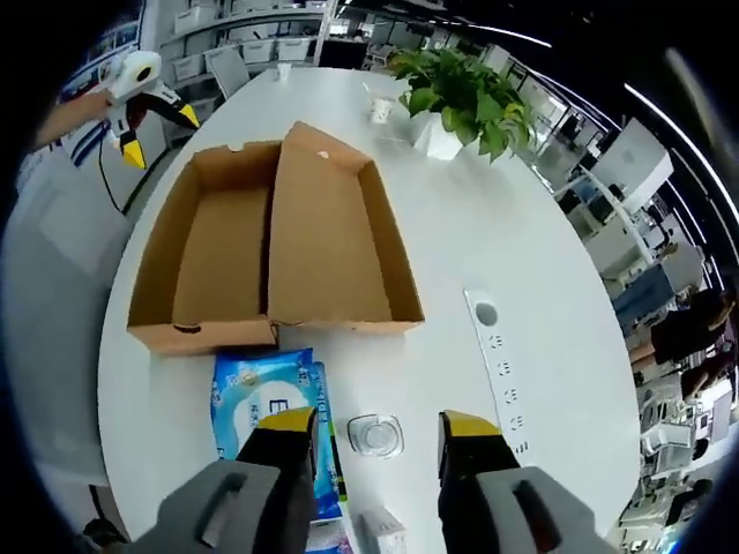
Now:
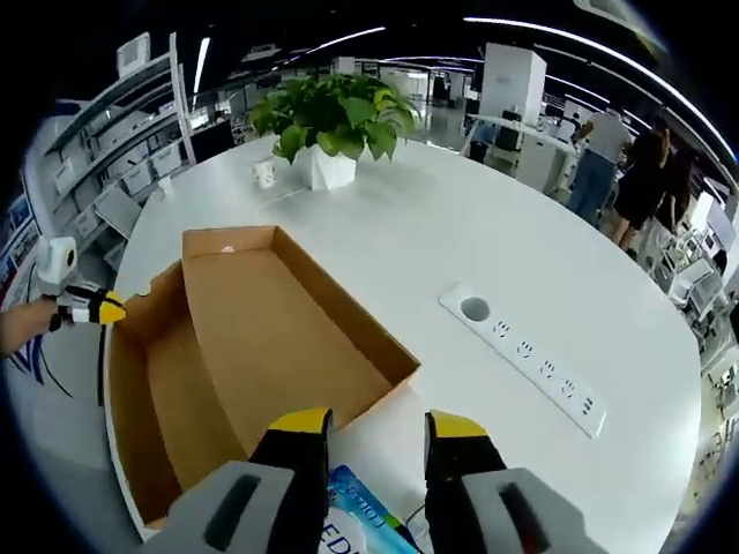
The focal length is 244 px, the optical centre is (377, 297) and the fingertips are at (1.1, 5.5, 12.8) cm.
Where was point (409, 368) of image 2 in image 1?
[413, 317]
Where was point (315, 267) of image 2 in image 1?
[387, 205]
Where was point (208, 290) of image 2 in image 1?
[295, 174]
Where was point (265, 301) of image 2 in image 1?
[334, 207]
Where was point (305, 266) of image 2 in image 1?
[379, 201]
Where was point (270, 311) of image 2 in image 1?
[335, 216]
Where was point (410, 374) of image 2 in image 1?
[411, 321]
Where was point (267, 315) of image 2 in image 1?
[331, 218]
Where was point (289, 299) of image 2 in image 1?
[353, 217]
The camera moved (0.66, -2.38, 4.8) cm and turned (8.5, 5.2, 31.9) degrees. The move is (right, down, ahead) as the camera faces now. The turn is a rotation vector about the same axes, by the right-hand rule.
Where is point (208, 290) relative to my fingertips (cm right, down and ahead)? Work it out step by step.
Match in image 1: (295, 174)
Lens distortion: too large to triangulate
Estimated depth ≈ 22.8 cm
Right of the camera ≈ -19.2 cm
Down from the camera ≈ -0.8 cm
Offset = (right, down, depth) - fingertips = (-19.2, -0.8, 22.8) - (1.1, 5.5, 12.8) = (-20.3, -6.3, 10.0) cm
Between the fingers? no
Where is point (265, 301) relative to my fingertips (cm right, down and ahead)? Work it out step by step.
Match in image 1: (334, 207)
Lens distortion: too large to triangulate
Estimated depth ≈ 25.8 cm
Right of the camera ≈ -12.9 cm
Down from the camera ≈ 0.5 cm
Offset = (right, down, depth) - fingertips = (-12.9, 0.5, 25.8) - (1.1, 5.5, 12.8) = (-14.0, -5.0, 13.0) cm
Between the fingers? no
